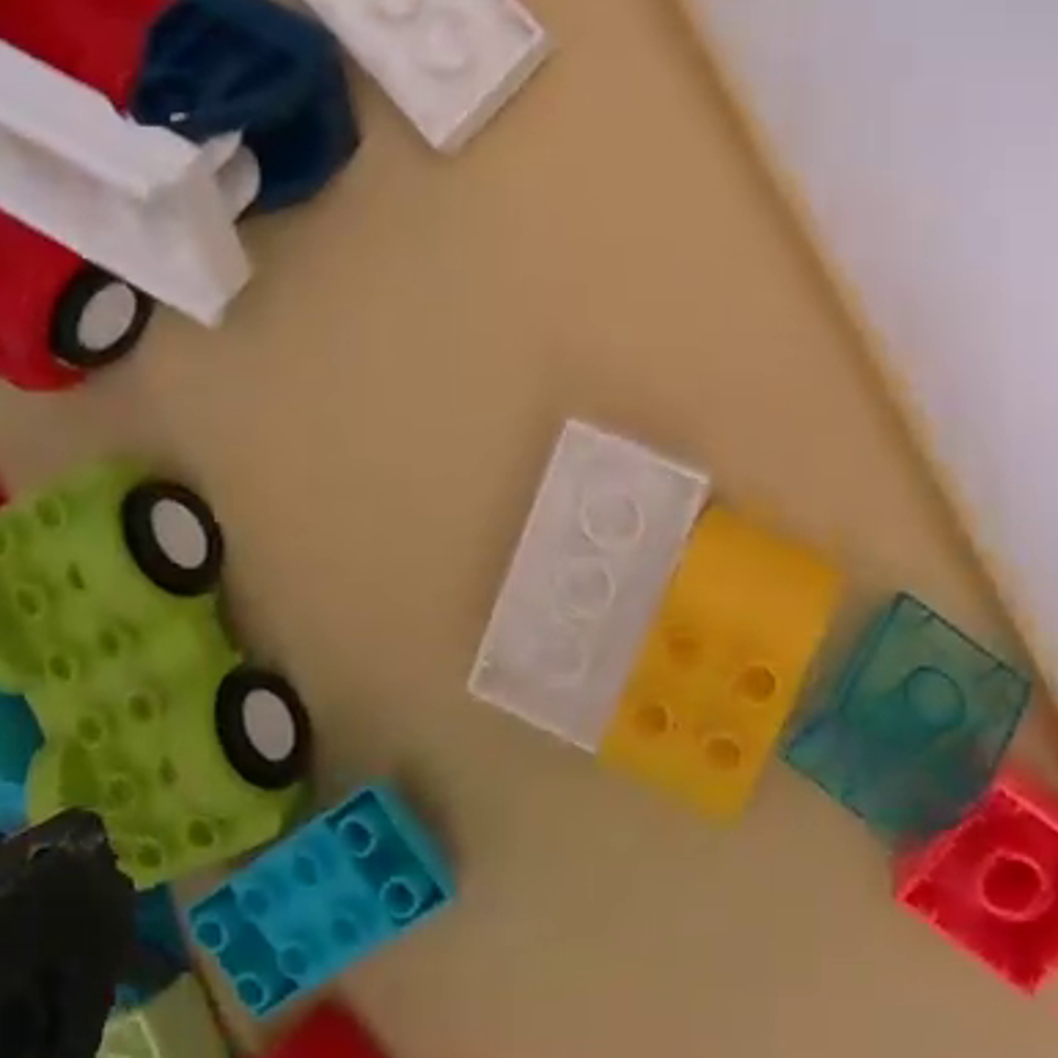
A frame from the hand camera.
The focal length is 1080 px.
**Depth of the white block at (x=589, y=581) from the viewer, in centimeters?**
22.5 cm.

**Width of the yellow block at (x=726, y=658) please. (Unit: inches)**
1.3 in.

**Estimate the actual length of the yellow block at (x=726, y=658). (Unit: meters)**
0.057 m.

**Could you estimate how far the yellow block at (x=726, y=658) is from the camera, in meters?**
0.210 m.

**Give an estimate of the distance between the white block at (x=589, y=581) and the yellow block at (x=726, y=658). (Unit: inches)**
1.3 in.

